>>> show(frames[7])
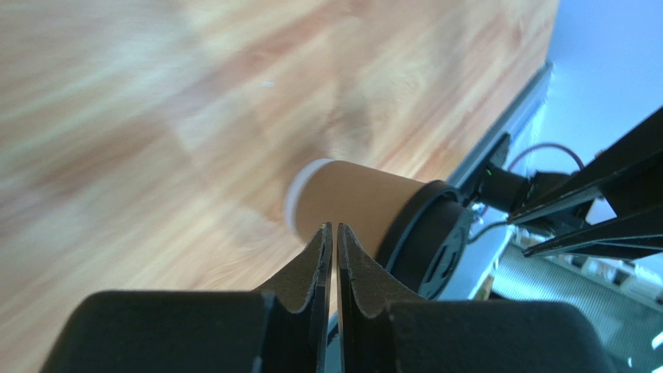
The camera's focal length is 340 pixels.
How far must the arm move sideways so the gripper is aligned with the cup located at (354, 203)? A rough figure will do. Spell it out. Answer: Right by eleven millimetres
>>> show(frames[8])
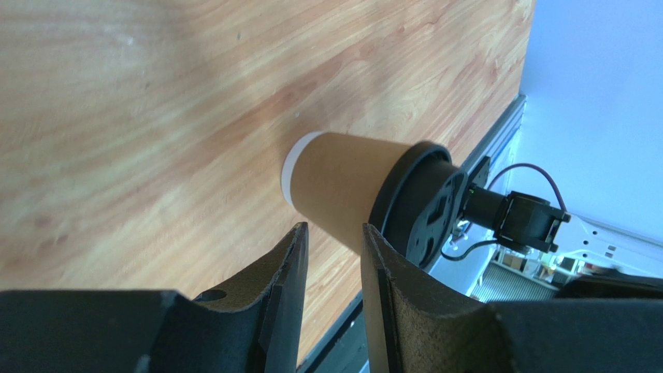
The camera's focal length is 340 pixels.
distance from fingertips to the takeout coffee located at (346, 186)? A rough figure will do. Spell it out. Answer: Sixty millimetres
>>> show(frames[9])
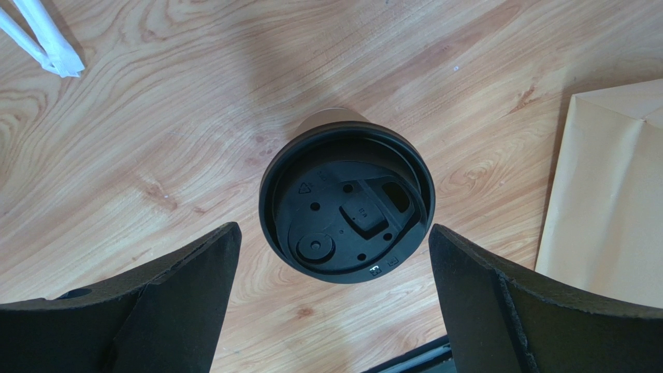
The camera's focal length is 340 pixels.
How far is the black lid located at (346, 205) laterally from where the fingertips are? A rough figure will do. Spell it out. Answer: Right by six millimetres
